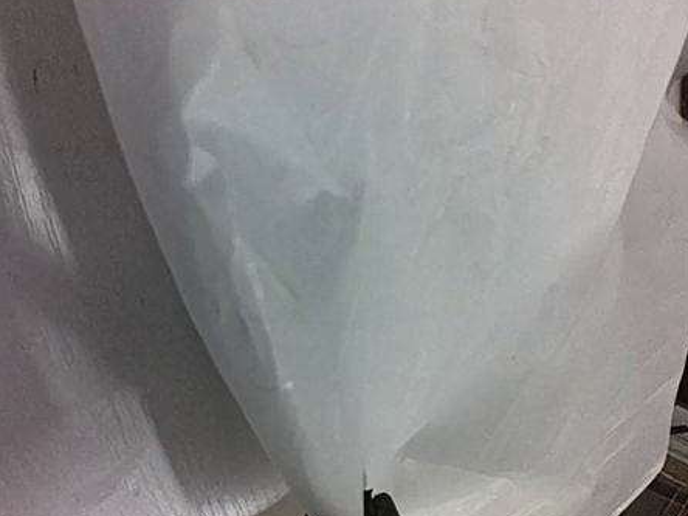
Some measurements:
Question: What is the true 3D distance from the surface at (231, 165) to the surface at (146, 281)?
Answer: around 0.030 m

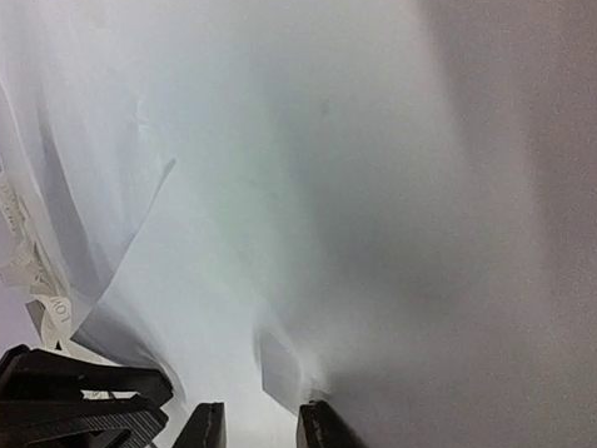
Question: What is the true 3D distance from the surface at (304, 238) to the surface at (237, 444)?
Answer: around 0.114 m

